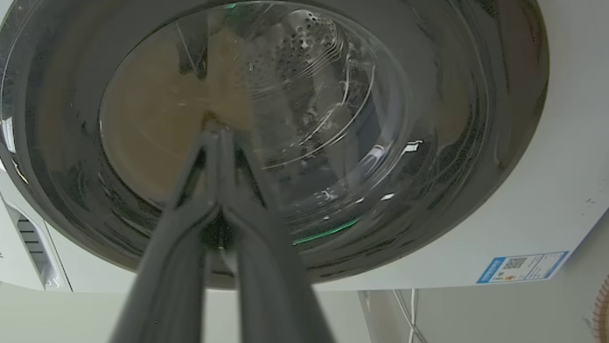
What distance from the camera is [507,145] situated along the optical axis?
1.481 ft

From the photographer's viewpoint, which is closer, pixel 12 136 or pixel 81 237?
pixel 12 136

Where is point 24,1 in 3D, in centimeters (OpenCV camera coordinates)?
(-19.2, -11.7, 26.0)

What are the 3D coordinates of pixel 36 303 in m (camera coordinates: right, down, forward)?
(-0.767, 0.387, 1.177)

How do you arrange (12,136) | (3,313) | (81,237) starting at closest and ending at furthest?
(12,136) < (81,237) < (3,313)

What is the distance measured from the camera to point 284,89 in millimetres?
463

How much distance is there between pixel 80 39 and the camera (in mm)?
297

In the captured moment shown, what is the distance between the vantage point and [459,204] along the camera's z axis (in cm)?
51.2

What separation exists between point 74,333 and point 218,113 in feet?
3.278

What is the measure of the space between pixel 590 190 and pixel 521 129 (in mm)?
233

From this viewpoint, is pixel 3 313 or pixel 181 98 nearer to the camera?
pixel 181 98

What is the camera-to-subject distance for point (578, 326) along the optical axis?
760mm

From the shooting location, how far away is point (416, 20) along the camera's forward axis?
0.349 m

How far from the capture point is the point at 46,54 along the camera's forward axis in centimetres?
29.6

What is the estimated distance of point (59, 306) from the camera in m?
1.181

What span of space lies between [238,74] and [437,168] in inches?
8.76

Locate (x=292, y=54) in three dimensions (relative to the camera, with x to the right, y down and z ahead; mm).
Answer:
(-11, -117, 431)

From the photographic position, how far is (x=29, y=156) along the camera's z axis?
1.196ft

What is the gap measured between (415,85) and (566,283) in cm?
53.5

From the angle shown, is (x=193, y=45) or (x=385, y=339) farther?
(x=385, y=339)

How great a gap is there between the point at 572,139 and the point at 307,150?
0.931 ft

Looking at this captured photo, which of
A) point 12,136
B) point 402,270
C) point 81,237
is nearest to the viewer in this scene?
point 12,136

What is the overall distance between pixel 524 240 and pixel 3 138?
2.136 ft
